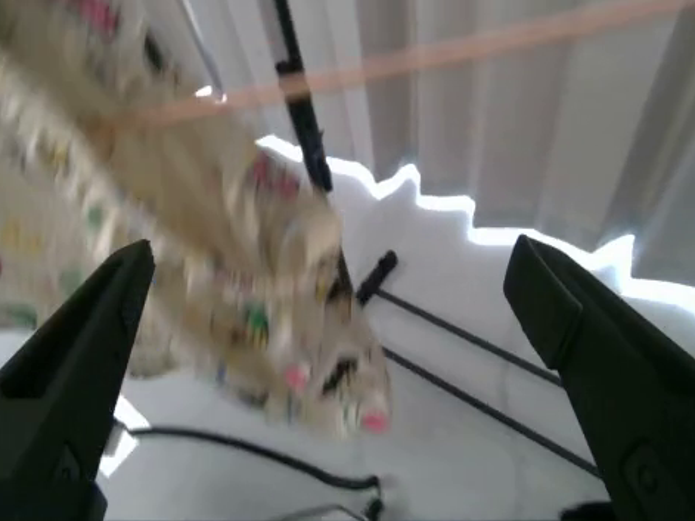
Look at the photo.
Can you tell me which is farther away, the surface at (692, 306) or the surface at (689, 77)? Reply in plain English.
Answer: The surface at (692, 306), it's more distant.
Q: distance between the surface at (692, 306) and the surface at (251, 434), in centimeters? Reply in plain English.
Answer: That's roughly 106.8 centimetres.
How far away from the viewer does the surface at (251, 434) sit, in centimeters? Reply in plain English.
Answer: Estimated at 113.1 centimetres.
